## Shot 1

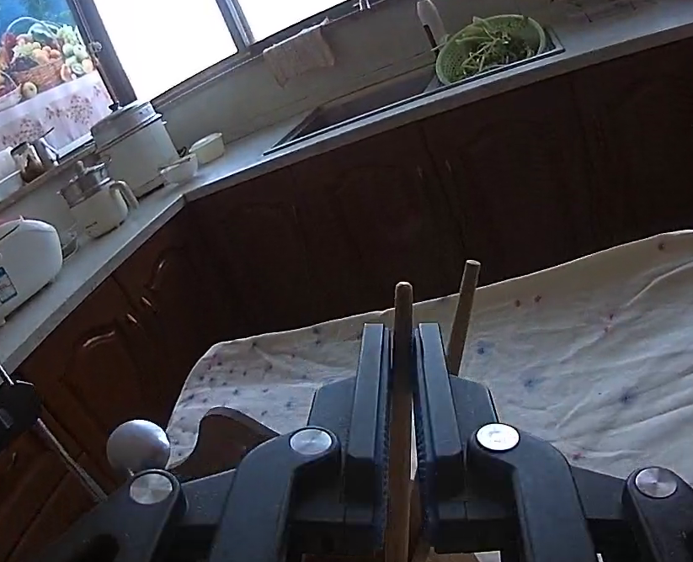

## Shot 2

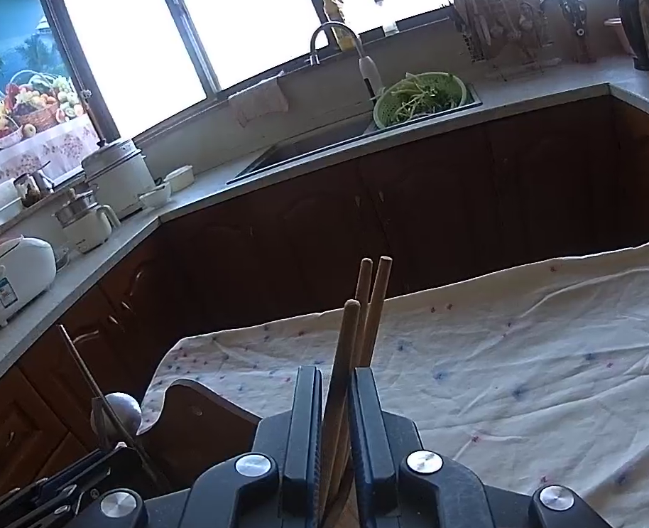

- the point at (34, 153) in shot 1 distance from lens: 1.5 m
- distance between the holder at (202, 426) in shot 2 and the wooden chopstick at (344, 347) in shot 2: 0.1 m
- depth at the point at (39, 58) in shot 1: 1.7 m
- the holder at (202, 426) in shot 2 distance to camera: 0.2 m
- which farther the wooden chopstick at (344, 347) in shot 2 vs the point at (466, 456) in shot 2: the point at (466, 456) in shot 2
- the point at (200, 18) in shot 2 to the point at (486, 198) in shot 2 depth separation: 0.6 m
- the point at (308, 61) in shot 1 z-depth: 1.6 m
